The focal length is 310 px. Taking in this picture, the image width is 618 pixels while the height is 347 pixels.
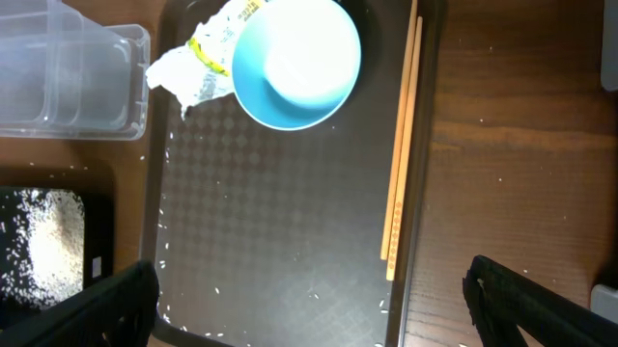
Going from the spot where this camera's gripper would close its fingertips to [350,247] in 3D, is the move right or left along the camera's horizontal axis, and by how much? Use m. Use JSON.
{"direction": "right", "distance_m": 0.042}

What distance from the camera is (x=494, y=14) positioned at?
26.6 cm

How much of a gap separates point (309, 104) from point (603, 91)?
0.788 ft

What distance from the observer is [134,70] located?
0.378 metres

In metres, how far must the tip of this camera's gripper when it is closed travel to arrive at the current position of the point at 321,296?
0.234

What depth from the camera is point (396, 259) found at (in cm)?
28.7

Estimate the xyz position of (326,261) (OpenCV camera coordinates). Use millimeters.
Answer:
(20, 88, 309)

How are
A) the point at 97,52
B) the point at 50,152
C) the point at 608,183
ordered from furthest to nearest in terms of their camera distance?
the point at 50,152 > the point at 97,52 > the point at 608,183

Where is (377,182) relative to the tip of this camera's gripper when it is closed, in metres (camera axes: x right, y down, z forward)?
(0.067, -0.025, 0.199)

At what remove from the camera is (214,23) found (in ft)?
1.003

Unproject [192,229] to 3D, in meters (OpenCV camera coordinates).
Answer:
(-0.129, 0.066, 0.357)

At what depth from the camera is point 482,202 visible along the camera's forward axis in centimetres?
27.0

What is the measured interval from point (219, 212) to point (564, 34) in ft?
1.167

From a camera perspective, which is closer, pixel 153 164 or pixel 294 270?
pixel 294 270

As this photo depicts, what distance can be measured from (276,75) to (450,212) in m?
0.214

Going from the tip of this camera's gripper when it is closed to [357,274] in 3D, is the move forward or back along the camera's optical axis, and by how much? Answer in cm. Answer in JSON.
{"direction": "forward", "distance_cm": 20.5}

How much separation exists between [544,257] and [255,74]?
0.997 ft

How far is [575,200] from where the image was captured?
0.250 meters

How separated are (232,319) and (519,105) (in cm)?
34.9

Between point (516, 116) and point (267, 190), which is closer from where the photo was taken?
point (516, 116)

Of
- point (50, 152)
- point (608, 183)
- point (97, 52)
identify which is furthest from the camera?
point (50, 152)

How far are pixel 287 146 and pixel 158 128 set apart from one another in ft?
0.538

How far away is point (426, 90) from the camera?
28.0cm

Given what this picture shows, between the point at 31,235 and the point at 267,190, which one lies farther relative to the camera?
the point at 31,235

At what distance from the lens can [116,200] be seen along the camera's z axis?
1.290 feet

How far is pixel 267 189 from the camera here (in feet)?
1.075

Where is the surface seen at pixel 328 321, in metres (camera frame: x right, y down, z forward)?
(0.022, 0.148, 0.309)
